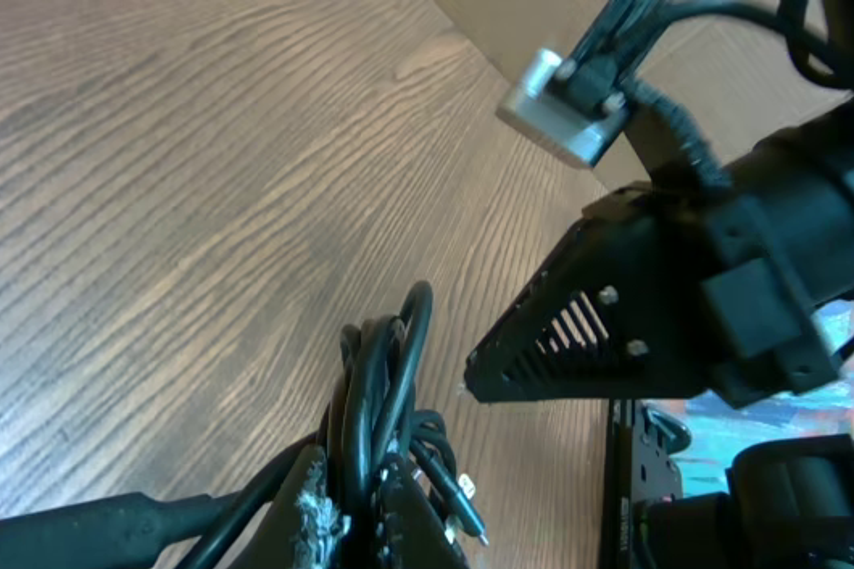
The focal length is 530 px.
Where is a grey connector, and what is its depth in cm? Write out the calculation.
Position in the image: (574, 136)
Endpoints: (522, 81), (609, 146)
Apparent size = √((609 - 522)² + (146 - 81)²) = 109 px
Physical size ≈ 3.7 cm
Distance = focal length · physical size / apparent size = 530 · 3.7 / 109 = 18.0 cm
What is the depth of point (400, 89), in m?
0.558
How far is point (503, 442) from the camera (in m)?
0.392
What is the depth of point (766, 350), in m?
0.153
